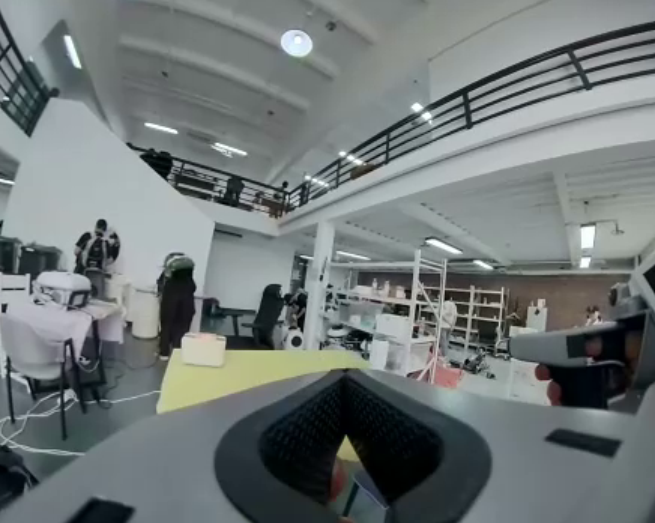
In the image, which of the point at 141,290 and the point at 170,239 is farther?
the point at 170,239

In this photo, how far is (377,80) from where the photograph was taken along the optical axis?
11.613ft

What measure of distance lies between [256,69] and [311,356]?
664.5cm

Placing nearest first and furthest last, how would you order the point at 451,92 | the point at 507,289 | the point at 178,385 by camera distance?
the point at 178,385, the point at 451,92, the point at 507,289

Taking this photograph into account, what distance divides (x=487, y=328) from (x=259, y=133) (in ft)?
31.475

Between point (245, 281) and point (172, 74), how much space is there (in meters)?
6.278

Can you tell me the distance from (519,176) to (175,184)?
21.382 ft

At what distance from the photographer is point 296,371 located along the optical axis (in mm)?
1149

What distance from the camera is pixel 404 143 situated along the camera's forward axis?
9.176 ft

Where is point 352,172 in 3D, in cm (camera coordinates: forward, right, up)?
(395.8, 44.3, 163.3)

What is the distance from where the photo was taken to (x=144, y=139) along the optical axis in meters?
6.221

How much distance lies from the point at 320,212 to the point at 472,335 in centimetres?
571.1

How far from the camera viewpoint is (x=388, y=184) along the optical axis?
2731 millimetres

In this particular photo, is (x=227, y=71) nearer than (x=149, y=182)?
No

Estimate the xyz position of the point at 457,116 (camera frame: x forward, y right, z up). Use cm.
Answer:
(212.8, 148.6, 168.4)

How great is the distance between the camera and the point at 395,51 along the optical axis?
10.266 ft

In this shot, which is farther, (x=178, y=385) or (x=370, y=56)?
(x=370, y=56)

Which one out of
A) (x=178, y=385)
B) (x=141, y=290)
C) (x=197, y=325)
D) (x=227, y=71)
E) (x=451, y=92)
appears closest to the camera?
(x=178, y=385)

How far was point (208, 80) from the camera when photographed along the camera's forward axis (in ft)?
15.849

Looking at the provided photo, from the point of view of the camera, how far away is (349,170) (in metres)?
4.134

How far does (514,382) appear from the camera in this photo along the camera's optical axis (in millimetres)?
3177

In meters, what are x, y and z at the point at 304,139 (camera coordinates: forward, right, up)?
(5.931, -0.678, 3.446)

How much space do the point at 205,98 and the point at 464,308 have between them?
1009.5cm
